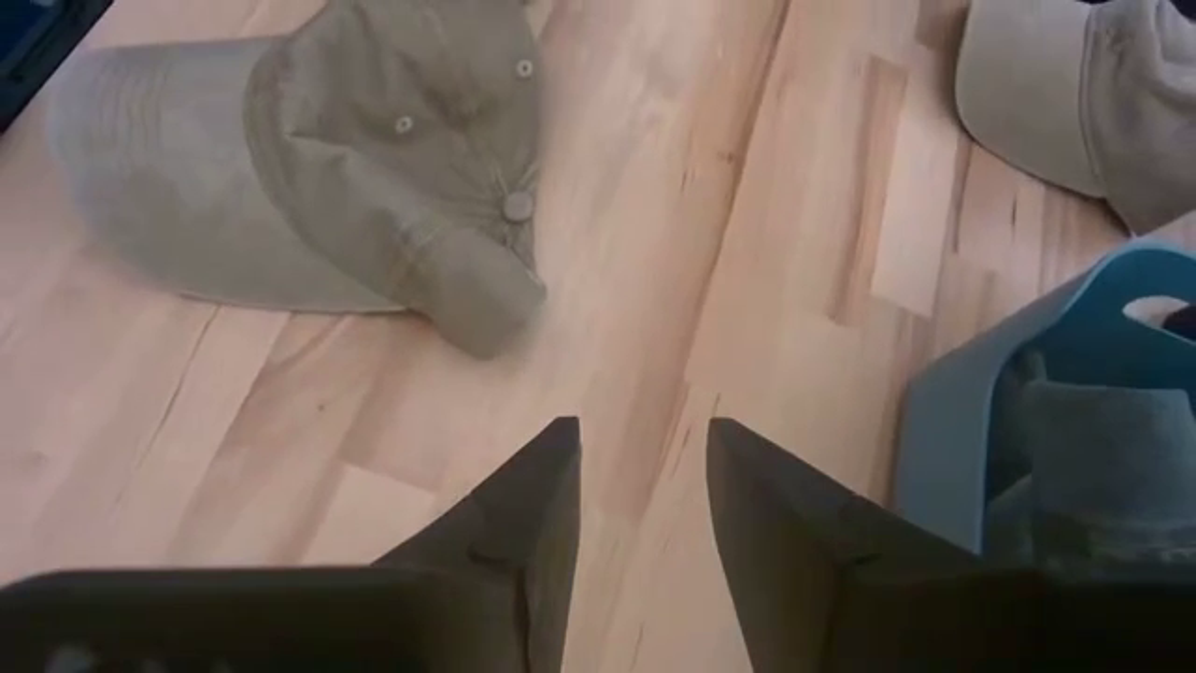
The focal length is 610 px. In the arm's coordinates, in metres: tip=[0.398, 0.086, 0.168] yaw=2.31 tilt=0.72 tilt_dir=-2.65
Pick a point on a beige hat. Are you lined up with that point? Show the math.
Beige hat: pixel (301, 167)
Where the gripper would land if it went straight down: (538, 505)
Offset right in the image ≈ -0.109 m
Offset up in the image ≈ 0.132 m
Image right, in the arm's axes = (cos(yaw), sin(yaw)) = (cos(2.31), sin(2.31)) = (-0.674, 0.739)
Image up, in the arm's axes = (-sin(yaw), cos(yaw)) = (-0.739, -0.674)
Move = offset right × image right + offset up × image up = -0.109 × (-0.674, 0.739) + 0.132 × (-0.739, -0.674) = (-0.024, -0.170) m
New position = tip + move = (0.398, 0.086) + (-0.024, -0.170) = (0.374, -0.084) m
Distance to move = √((-0.024)² + (-0.170)²) = 0.172 m
Lined up (within 0.02 m)? 0.172 ≥ 0.02, so no
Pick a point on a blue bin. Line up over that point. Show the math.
Blue bin: pixel (1103, 348)
Where the gripper would land if it went straight down: (538, 505)
Offset right in the image ≈ 0.259 m
Offset up in the image ≈ 0.071 m
Image right, in the arm's axes = (cos(yaw), sin(yaw)) = (cos(2.31), sin(2.31)) = (-0.674, 0.739)
Image up, in the arm's axes = (-sin(yaw), cos(yaw)) = (-0.739, -0.674)
Move = offset right × image right + offset up × image up = 0.259 × (-0.674, 0.739) + 0.071 × (-0.739, -0.674) = (-0.227, 0.144) m
New position = tip + move = (0.398, 0.086) + (-0.227, 0.144) = (0.171, 0.230) m
Distance to move = √((-0.227)² + 0.144²) = 0.269 m
Lined up before moving (within 0.02 m)? 0.269 ≥ 0.02, so no
